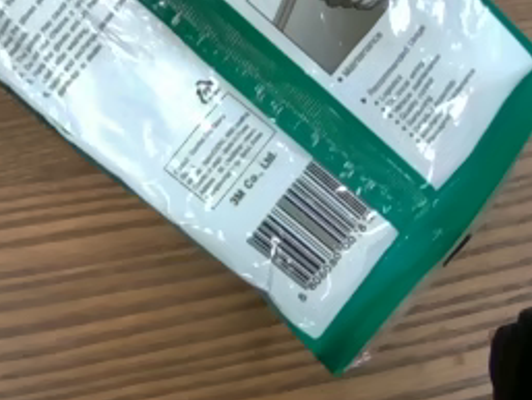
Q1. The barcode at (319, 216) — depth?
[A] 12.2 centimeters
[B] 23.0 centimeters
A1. B

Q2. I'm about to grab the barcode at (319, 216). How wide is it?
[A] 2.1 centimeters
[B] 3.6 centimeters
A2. B

